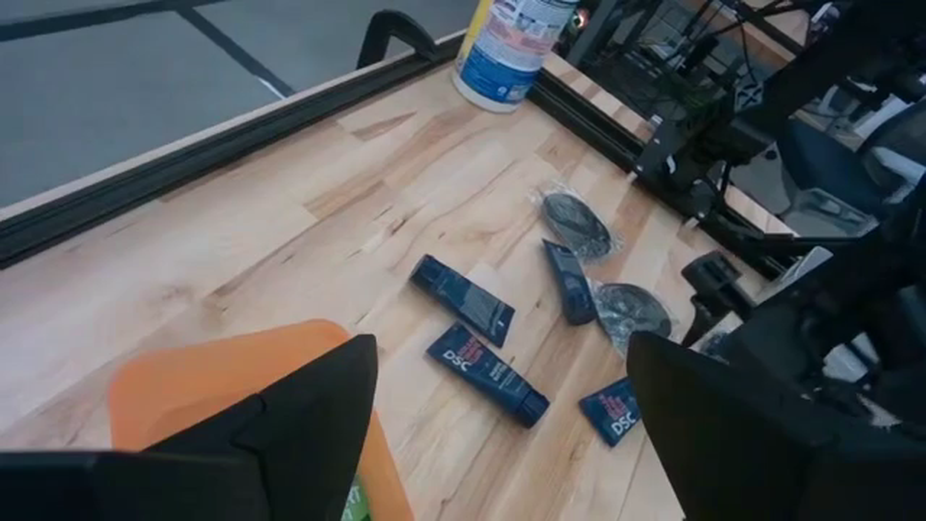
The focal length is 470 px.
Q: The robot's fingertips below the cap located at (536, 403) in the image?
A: No.
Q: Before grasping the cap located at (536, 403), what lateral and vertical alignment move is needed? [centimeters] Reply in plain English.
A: Shift it 4.4 cm right and 17.4 cm down.
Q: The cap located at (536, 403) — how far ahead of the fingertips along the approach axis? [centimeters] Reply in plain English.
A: 21.5 cm or so.
